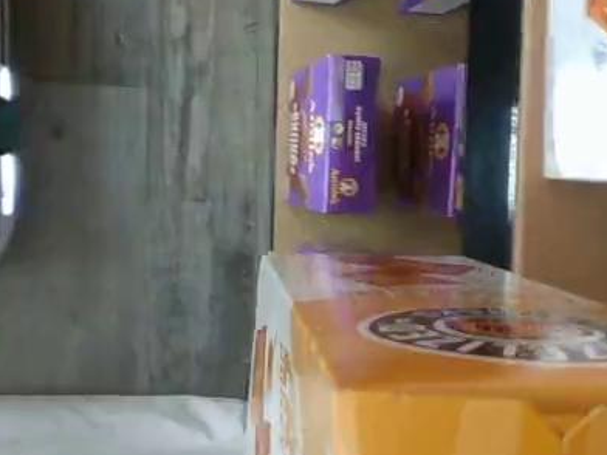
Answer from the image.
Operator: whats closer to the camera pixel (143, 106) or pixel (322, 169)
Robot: Pixel (322, 169) is in front.
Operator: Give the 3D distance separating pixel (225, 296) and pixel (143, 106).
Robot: About 235 millimetres, straight-line.
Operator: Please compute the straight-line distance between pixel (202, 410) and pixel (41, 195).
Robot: The distance is about 294 millimetres.
